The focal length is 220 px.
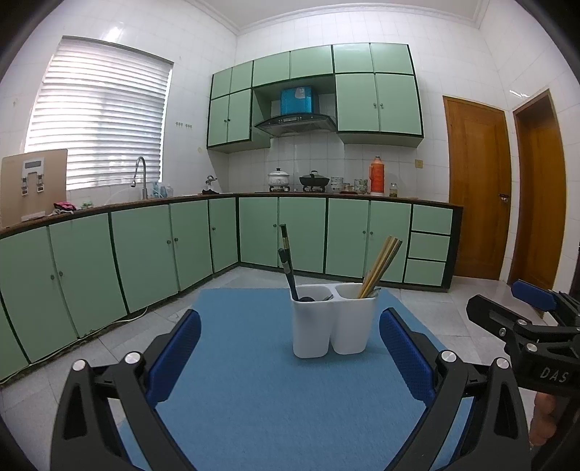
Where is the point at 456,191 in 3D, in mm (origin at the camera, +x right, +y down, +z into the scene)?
(1748, -572, 1803)

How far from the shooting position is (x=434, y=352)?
0.229 feet

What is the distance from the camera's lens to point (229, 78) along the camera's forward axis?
2.017m

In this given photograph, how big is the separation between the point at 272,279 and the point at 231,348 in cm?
166.0

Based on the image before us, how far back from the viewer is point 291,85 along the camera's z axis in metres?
1.908

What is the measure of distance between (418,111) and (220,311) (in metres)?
2.071

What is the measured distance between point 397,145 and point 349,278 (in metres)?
1.443

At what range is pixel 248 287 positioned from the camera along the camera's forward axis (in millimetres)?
1860

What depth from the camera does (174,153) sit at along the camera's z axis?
1947mm

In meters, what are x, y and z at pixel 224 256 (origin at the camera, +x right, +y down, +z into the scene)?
(-0.651, 0.099, 2.130)

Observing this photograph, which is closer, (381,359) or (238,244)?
(381,359)

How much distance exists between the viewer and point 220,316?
0.501m

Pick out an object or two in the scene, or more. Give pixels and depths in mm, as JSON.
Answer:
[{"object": "white two-compartment utensil holder", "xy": [334, 320], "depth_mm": 359}, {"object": "sink tap", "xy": [145, 180], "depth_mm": 1547}, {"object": "blue table mat", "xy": [253, 391], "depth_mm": 290}, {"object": "orange thermos", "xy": [377, 176], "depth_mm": 1697}]

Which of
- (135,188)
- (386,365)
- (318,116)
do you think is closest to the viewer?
(386,365)

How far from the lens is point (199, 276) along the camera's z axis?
1807mm

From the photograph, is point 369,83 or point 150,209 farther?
point 369,83

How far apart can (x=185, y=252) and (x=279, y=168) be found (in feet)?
4.907

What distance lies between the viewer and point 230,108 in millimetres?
2109
